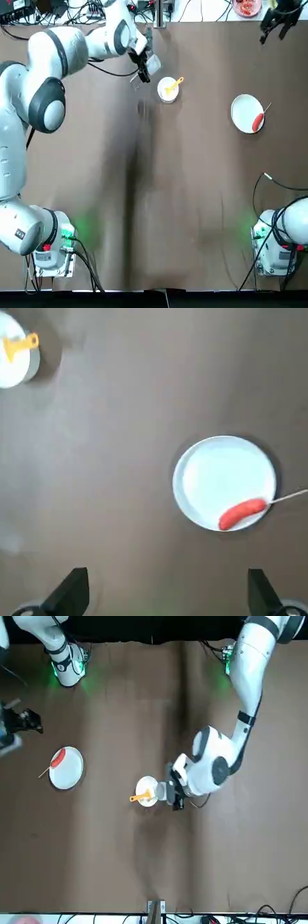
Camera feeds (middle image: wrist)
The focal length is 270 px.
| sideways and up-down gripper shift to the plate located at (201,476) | 38 mm to the right, 14 mm up. |
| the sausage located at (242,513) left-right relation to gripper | Right. |
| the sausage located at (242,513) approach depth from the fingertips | 329 mm. |
